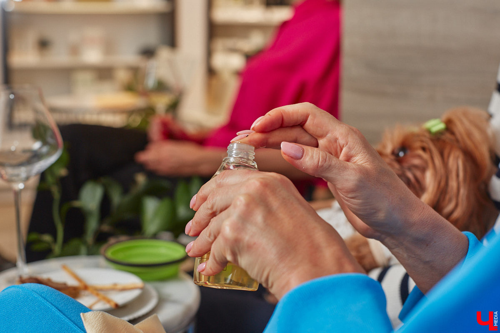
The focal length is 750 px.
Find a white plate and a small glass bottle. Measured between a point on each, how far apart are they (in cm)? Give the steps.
White plate: pixel (99, 280), depth: about 99.3 cm
Small glass bottle: pixel (231, 269), depth: about 72.2 cm
Offset across the image: about 19.0 cm
Depth offset = 99.3 - 72.2 = 27.1 cm
Straight-line distance = sqrt(offset across the image^2 + depth offset^2) = sqrt(19.0^2 + 27.1^2) = 33.1 cm
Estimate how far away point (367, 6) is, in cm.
143.3
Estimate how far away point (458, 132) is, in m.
1.045
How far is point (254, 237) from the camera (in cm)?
64.8
